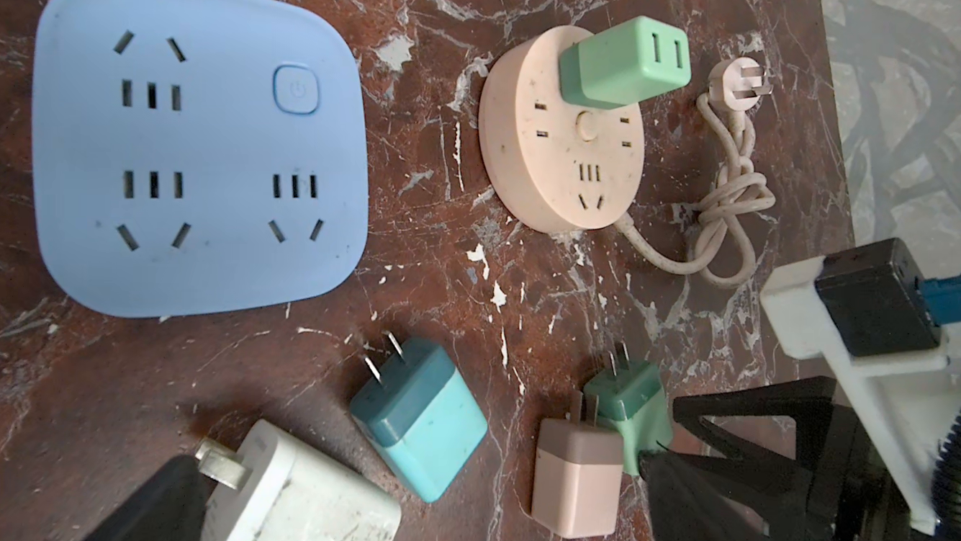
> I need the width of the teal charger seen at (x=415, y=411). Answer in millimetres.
43 mm
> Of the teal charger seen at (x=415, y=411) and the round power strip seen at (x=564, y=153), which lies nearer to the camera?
the teal charger
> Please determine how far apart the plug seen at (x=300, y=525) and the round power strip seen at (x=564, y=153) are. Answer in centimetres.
18.6 cm
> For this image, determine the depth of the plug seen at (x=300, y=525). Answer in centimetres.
15.6 cm
